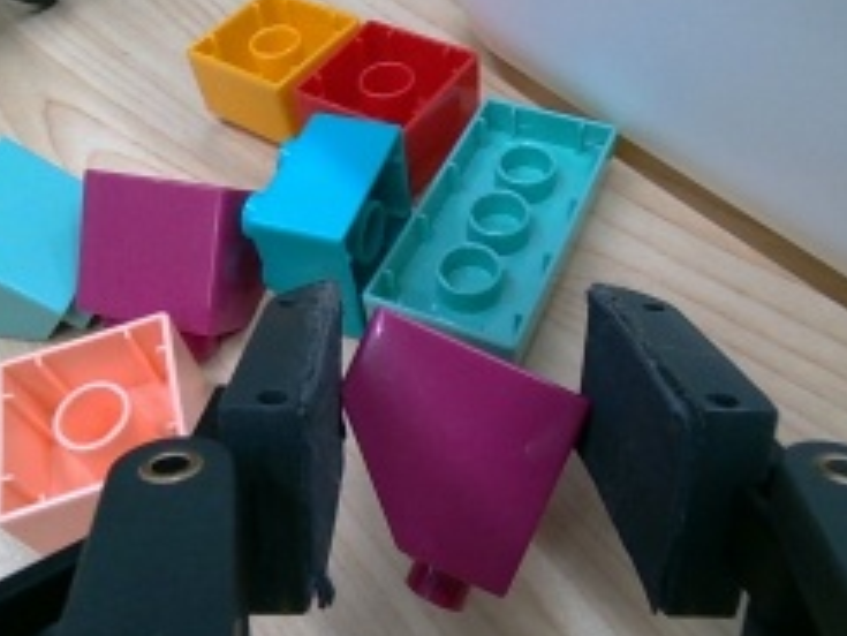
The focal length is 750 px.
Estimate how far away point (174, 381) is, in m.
0.13
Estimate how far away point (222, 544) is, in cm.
6.0
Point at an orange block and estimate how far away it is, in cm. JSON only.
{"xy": [264, 50], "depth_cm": 18.9}
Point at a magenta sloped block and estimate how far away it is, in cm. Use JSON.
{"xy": [167, 254], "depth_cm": 14.6}
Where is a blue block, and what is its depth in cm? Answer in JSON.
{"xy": [326, 216], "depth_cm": 13.6}
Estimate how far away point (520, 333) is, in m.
0.14
